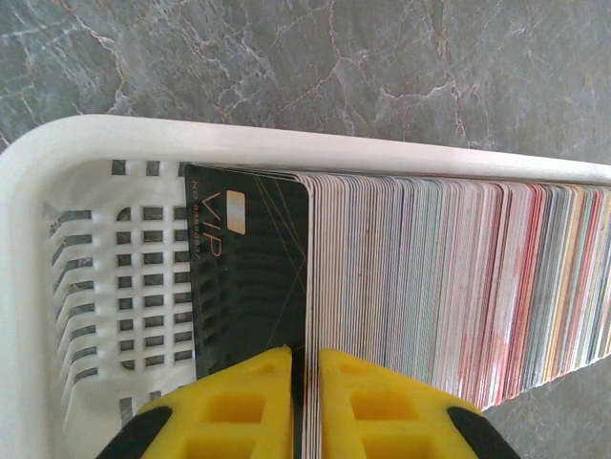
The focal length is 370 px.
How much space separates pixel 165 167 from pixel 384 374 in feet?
0.283

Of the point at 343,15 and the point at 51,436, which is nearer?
the point at 51,436

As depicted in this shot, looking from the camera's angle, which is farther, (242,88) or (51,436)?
(242,88)

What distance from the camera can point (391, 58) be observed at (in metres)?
0.154

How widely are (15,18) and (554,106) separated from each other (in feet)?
0.820

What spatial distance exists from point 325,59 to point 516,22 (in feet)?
0.383

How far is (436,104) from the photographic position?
171mm

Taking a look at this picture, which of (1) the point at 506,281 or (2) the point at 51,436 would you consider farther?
(1) the point at 506,281

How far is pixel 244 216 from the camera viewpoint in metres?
0.095

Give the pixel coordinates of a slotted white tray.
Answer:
(56,191)

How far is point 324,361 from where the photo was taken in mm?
82

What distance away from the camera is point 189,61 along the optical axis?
0.117m

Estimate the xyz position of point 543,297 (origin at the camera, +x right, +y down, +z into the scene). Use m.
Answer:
(0.089, 0.027, 0.141)

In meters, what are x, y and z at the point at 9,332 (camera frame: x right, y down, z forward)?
(-0.060, 0.021, 0.074)

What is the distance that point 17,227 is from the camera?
0.071 metres

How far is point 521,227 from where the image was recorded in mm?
124

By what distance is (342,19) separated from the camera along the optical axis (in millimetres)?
140

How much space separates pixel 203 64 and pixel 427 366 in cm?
11.8

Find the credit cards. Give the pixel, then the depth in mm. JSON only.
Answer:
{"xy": [430, 287], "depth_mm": 106}
